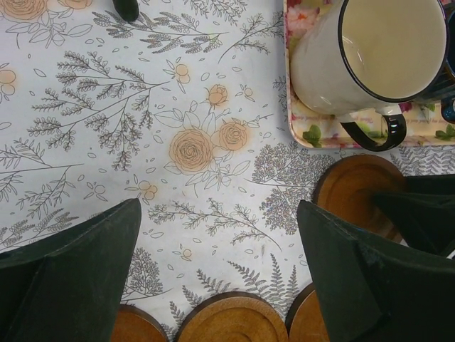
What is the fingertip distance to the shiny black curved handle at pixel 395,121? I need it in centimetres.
15.1 centimetres in a straight line.
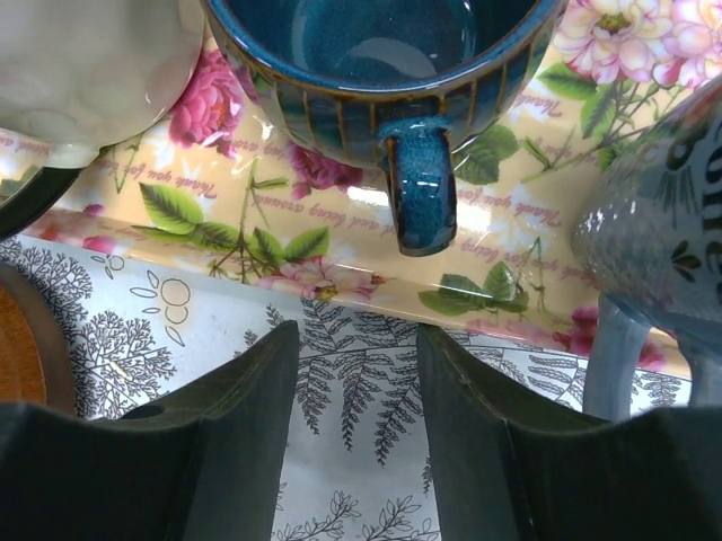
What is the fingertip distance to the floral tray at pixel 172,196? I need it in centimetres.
8.0 centimetres in a straight line.
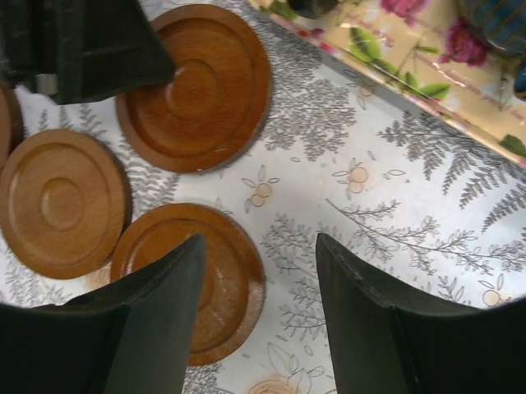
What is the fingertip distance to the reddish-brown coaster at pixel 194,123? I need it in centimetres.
10.4 centimetres in a straight line.
